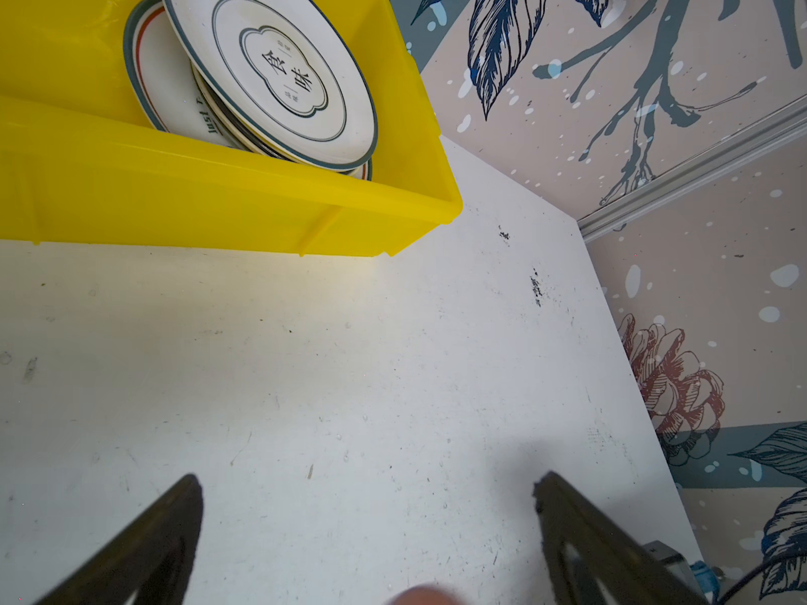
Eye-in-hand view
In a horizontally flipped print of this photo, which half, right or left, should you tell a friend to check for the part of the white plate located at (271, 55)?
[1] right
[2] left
[1]
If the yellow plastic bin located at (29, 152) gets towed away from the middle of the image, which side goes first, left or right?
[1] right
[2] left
[2]
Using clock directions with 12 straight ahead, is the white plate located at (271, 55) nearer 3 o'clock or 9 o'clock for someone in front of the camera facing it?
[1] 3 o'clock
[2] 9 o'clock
[1]
